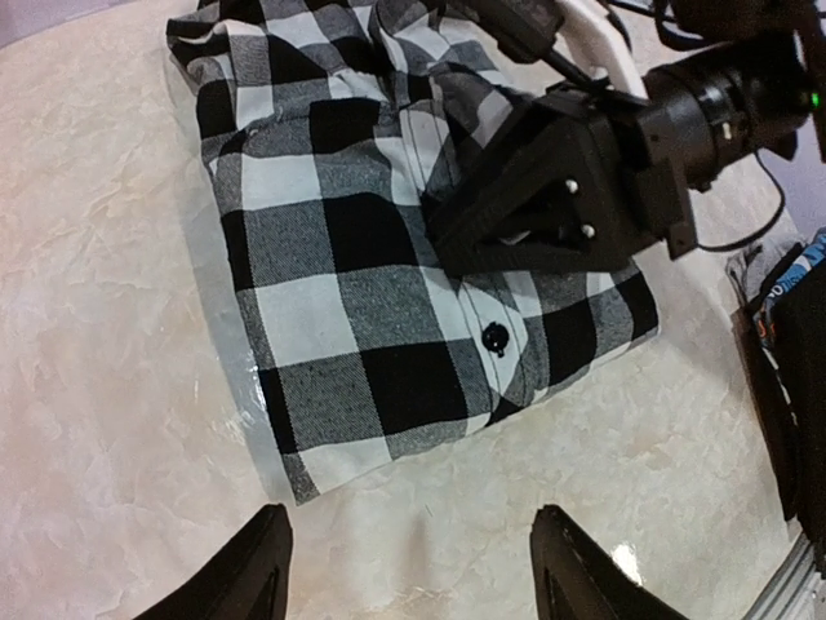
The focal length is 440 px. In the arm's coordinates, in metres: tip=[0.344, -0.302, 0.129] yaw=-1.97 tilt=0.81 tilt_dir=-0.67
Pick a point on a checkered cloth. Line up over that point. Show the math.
Checkered cloth: at (349, 110)
Going straight down, the gripper lands at: (342, 487)
Gap right in the image ~ -0.014 m
Gap up in the image ~ 0.207 m
Image right, in the arm's axes = (cos(yaw), sin(yaw)) = (cos(-1.97), sin(-1.97)) = (-0.389, -0.921)
Image up, in the arm's axes = (-sin(yaw), cos(yaw)) = (0.921, -0.389)
Move = gap right * image right + gap up * image up = -0.014 * (-0.389, -0.921) + 0.207 * (0.921, -0.389) = (0.196, -0.068) m
New position = tip + move = (0.344, -0.302) + (0.196, -0.068) = (0.540, -0.370) m
Distance to move = sqrt(0.196**2 + (-0.068)**2) = 0.207 m
Lined up to begin with (within 0.02 m)? 0.207 >= 0.02, so no
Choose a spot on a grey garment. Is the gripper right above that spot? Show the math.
Grey garment: at (750, 265)
Going straight down, the gripper lands at: (342, 487)
Gap right in the image ~ 0.356 m
Gap up in the image ~ 0.163 m
Image right, in the arm's axes = (cos(yaw), sin(yaw)) = (cos(-1.97), sin(-1.97)) = (-0.389, -0.921)
Image up, in the arm's axes = (-sin(yaw), cos(yaw)) = (0.921, -0.389)
Move = gap right * image right + gap up * image up = 0.356 * (-0.389, -0.921) + 0.163 * (0.921, -0.389) = (0.012, -0.391) m
New position = tip + move = (0.344, -0.302) + (0.012, -0.391) = (0.356, -0.693) m
Distance to move = sqrt(0.012**2 + (-0.391)**2) = 0.391 m
Lined up (within 0.02 m)? 0.391 >= 0.02, so no
